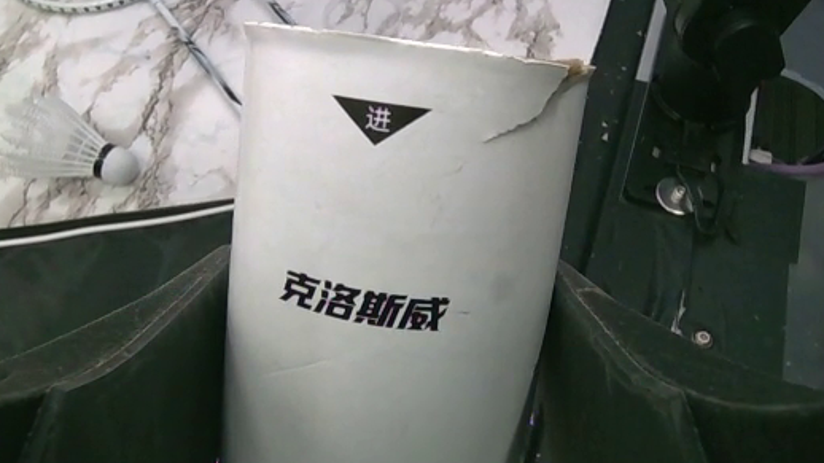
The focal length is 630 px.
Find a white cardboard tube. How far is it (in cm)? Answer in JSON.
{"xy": [406, 166], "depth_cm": 8.8}
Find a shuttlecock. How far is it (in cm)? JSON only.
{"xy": [53, 145], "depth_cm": 42.7}
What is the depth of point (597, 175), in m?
0.44
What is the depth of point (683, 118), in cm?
44.0
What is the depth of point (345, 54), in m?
0.09
